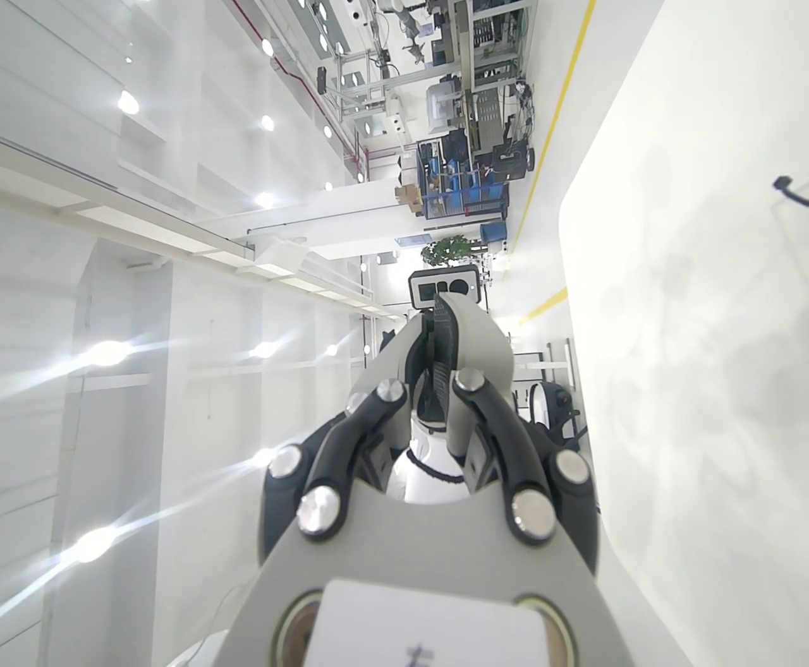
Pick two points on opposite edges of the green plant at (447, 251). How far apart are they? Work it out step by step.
Real size ≈ 109.1 cm
Endpoints: (424, 260), (471, 242)
Size in the image = √((471 - 424)² + (260 - 242)²) = 50 px
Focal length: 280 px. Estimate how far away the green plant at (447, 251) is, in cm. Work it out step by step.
Depth = focal length × real size / size in the image = 280 × 109.1 / 50 = 611.0 cm
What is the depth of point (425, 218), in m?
5.49
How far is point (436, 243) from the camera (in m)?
6.07
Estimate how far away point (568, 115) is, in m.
2.19
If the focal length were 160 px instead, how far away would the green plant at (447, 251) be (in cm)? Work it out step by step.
Depth = focal length × real size / size in the image = 160 × 109.1 / 50 = 349.1 cm
